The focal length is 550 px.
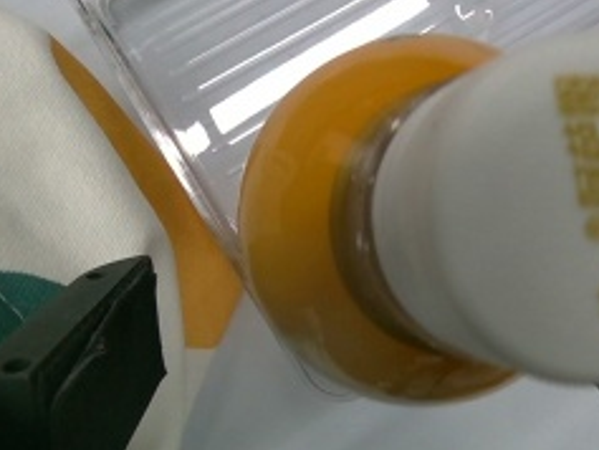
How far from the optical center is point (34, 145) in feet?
0.401

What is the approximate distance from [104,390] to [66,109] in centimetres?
7.6

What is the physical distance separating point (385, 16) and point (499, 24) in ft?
0.153

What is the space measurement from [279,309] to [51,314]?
0.032 metres

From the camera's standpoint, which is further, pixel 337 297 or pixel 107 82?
pixel 107 82

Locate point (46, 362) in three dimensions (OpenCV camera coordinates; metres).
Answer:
(-0.029, 0.016, 0.064)

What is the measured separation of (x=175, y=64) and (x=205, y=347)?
104 mm

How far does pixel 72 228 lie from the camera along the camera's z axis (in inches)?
4.73

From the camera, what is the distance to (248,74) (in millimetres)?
210

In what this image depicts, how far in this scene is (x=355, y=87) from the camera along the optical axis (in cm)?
8.2

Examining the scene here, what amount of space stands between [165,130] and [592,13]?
0.178m

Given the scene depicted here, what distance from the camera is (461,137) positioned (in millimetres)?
44

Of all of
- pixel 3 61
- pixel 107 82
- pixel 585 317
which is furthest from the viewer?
pixel 107 82

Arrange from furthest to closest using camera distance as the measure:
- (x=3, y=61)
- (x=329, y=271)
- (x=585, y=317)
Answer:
(x=3, y=61) > (x=329, y=271) > (x=585, y=317)

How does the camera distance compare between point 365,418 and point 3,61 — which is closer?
point 3,61

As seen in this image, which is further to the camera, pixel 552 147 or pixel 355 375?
pixel 355 375

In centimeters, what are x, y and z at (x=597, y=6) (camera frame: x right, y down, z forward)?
(12.2, -9.0, 22.3)

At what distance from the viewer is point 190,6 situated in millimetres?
208

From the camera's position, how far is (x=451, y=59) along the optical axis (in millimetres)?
84

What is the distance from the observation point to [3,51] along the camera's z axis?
0.126 meters

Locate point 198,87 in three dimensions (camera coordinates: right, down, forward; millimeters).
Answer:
(-37, -51, 208)

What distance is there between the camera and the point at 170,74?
0.208m
